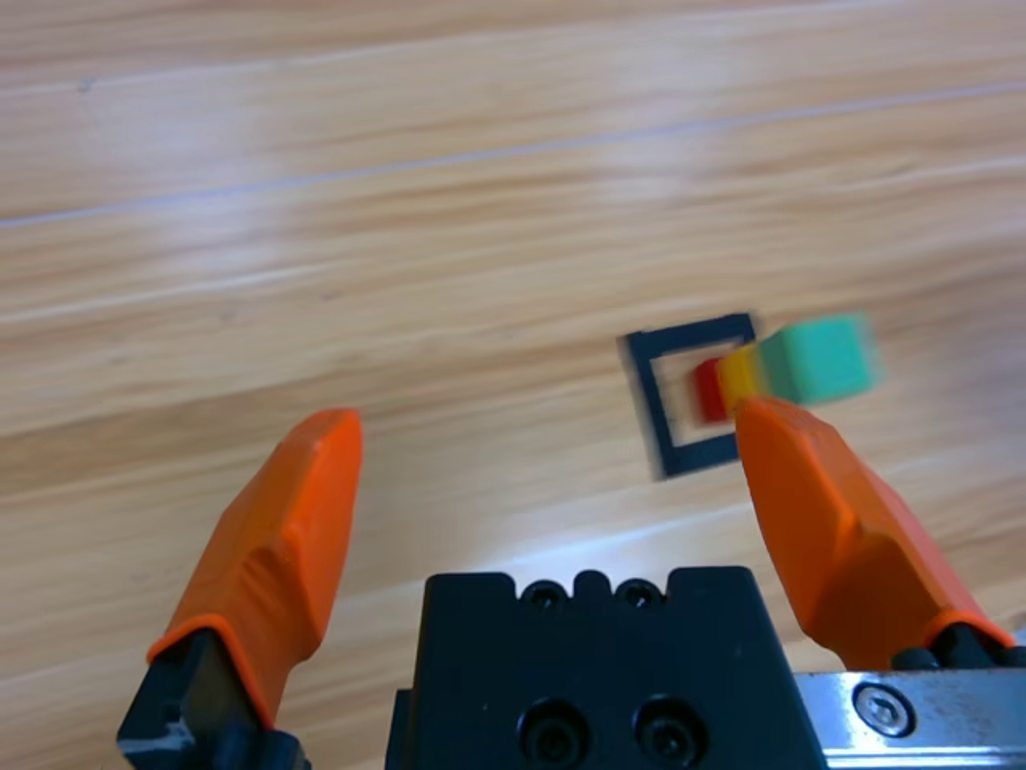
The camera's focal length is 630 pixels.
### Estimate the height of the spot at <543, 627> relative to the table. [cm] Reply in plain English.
It's 32.8 cm up.

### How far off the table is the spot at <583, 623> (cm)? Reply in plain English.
Its height is 32.9 cm.

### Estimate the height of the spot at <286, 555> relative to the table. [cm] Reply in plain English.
Its height is 30.4 cm.

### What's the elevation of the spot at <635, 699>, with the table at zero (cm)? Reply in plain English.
Its height is 33.7 cm.

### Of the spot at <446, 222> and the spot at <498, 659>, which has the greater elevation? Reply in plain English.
The spot at <498, 659> is higher.

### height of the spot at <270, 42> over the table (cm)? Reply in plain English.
Its height is 0.0 cm.

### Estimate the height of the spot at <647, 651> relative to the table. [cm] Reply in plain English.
It's 33.2 cm up.

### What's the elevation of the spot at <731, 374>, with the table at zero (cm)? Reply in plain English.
Its height is 5.1 cm.

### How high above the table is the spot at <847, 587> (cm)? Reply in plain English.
It's 30.6 cm up.

